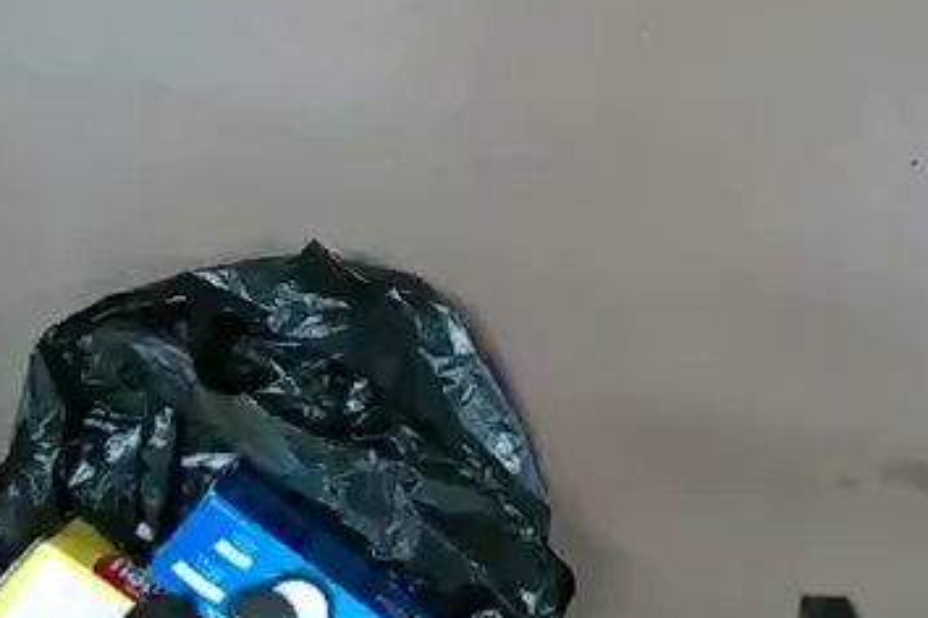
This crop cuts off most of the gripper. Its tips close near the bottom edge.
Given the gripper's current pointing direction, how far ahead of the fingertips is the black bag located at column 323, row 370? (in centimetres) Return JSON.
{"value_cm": 34.5}

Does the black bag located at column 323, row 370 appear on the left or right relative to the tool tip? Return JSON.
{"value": "left"}

